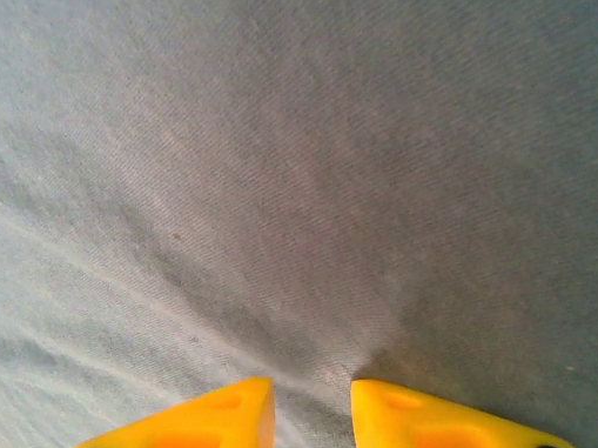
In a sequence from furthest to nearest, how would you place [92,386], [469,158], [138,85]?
[92,386], [138,85], [469,158]

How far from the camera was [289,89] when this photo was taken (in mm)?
66

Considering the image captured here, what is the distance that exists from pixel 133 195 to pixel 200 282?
0.02m

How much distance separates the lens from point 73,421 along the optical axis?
199mm

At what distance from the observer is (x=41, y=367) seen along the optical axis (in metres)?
0.18

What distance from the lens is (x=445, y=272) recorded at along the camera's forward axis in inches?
2.62

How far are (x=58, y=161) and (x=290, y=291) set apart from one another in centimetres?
6.3

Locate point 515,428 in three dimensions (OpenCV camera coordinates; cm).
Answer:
(3.2, 3.0, 6.6)

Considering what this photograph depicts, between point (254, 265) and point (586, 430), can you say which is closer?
point (586, 430)

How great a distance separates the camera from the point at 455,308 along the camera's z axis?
69 millimetres

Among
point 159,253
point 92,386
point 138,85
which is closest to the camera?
point 138,85

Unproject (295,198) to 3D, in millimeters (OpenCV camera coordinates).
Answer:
(-1, -4, 75)

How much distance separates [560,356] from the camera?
0.06 m

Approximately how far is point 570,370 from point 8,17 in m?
0.12

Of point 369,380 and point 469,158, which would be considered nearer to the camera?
point 469,158

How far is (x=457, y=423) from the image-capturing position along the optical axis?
69 millimetres

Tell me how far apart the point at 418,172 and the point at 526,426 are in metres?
0.05

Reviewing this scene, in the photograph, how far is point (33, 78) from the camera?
95 millimetres

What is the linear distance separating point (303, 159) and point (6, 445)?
0.34m

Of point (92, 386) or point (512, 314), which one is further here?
point (92, 386)

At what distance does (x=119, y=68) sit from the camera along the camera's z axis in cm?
8.1

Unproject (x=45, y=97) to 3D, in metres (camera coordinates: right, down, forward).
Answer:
(-0.053, -0.026, 0.097)
